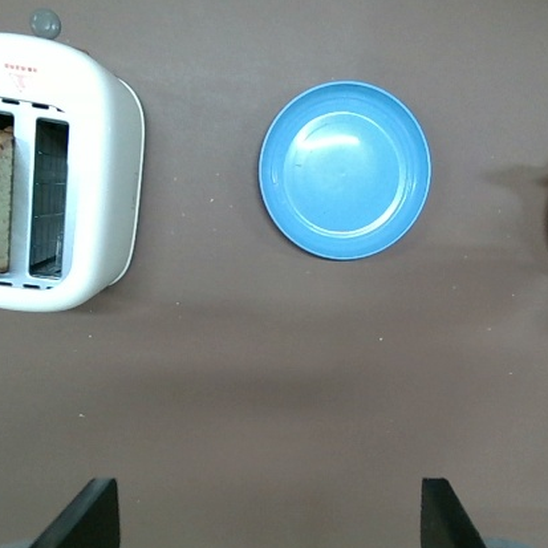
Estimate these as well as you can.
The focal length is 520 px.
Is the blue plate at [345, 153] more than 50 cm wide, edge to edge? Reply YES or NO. NO
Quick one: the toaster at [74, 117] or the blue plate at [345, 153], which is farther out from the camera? Looks like the blue plate.
